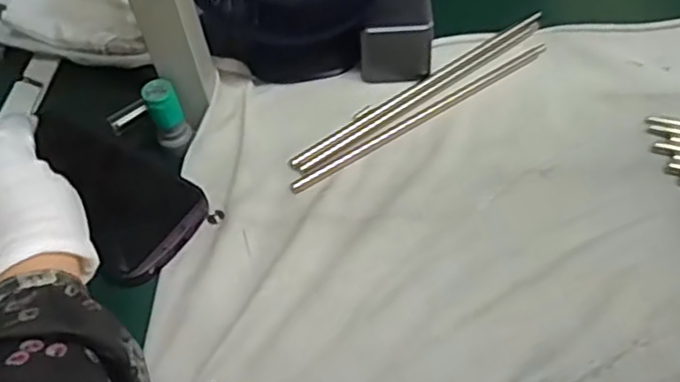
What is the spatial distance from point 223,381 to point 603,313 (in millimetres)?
217

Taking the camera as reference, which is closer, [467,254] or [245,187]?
[467,254]

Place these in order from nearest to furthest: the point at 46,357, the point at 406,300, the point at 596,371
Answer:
the point at 46,357 < the point at 596,371 < the point at 406,300

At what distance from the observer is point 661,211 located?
0.41 metres

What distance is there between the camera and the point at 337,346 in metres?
0.37

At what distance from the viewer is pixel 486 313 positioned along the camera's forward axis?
380 millimetres

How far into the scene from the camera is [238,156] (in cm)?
46.1

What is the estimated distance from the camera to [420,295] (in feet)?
1.27

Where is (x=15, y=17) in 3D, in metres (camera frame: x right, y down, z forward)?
(-0.263, -0.141, 0.535)

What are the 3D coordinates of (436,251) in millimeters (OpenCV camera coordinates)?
(60, 37, 406)

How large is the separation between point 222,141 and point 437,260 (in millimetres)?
176

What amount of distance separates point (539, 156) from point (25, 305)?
1.061 ft

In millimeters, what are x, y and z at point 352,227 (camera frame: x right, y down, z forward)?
(8, 23, 420)

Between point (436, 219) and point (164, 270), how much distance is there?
6.81 inches

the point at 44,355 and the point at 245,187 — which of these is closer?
the point at 44,355

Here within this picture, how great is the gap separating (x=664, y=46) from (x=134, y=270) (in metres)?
0.41

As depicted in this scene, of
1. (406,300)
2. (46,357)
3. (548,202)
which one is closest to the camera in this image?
(46,357)

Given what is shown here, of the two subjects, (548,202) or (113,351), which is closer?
(113,351)

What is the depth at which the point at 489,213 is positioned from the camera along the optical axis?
0.42m

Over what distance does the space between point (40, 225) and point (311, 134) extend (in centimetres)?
20.1

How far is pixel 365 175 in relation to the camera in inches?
17.52

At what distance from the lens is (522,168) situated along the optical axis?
0.44 metres

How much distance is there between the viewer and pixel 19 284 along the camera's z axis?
0.976 feet
